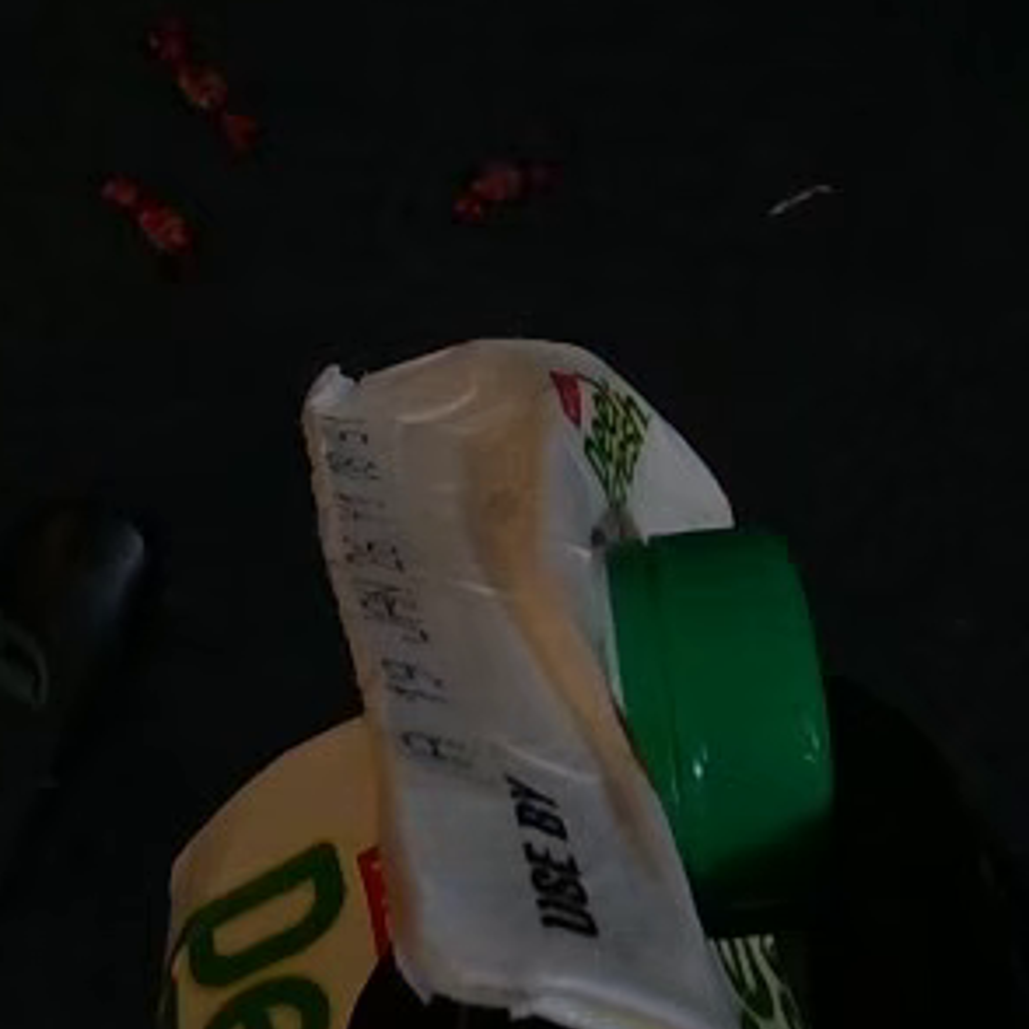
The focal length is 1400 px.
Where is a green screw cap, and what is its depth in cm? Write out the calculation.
Location: (715, 649)
Endpoints: (694, 532), (761, 929)
Size in the image = √((761 − 694)² + (929 − 532)²) = 403 px
Real size ≈ 2.5 cm
Depth = focal length × real size / size in the image = 1400 × 2.5 / 403 = 8.7 cm
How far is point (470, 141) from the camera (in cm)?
63.6
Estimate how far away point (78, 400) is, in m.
0.617
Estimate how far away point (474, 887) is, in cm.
6.5
